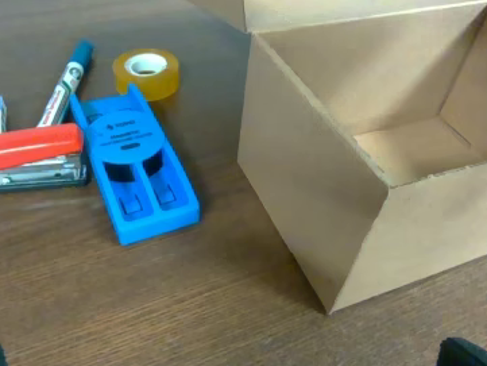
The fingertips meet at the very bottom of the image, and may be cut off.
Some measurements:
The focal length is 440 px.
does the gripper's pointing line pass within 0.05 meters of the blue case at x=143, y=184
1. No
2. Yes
1.
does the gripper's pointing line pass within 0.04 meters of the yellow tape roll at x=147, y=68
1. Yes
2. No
2.
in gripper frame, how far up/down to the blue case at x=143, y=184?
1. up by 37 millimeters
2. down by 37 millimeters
2.
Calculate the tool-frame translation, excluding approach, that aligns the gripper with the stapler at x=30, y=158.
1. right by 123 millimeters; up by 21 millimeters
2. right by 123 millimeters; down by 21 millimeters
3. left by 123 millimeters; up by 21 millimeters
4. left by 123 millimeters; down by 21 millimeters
4.
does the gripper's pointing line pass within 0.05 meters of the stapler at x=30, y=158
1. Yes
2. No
2.
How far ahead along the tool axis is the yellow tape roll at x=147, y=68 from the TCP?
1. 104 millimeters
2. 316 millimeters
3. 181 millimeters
2.
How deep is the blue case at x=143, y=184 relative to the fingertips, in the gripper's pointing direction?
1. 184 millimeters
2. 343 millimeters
1.
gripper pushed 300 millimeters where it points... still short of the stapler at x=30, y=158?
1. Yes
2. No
2.
